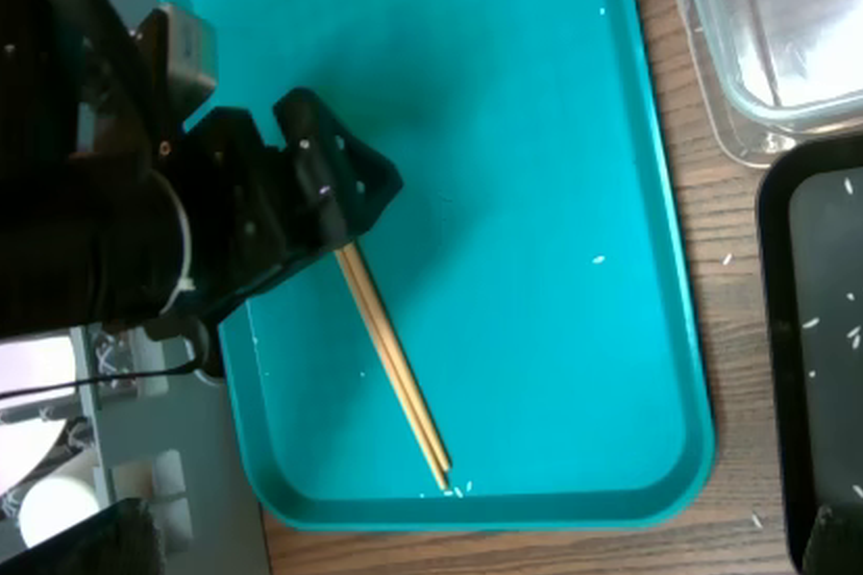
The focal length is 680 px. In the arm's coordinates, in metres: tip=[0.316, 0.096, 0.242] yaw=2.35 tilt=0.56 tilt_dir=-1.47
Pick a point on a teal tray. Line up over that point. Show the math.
Teal tray: pixel (451, 23)
Where the gripper would land: (713, 325)
Error right in the picture ≈ -0.140 m
Error up in the picture ≈ 0.153 m
Picture right, in the arm's axes = (cos(yaw), sin(yaw)) = (cos(2.35), sin(2.35)) = (-0.703, 0.711)
Picture up, in the arm's axes = (-sin(yaw), cos(yaw)) = (-0.711, -0.703)
Move = error right × picture right + error up × picture up = -0.140 × (-0.703, 0.711) + 0.153 × (-0.711, -0.703) = (-0.010, -0.207) m
New position = tip + move = (0.316, 0.096) + (-0.010, -0.207) = (0.306, -0.111) m
Length of the move = √((-0.010)² + (-0.207)²) = 0.207 m
Lined up before moving (within 0.02 m)? 0.207 ≥ 0.02, so no
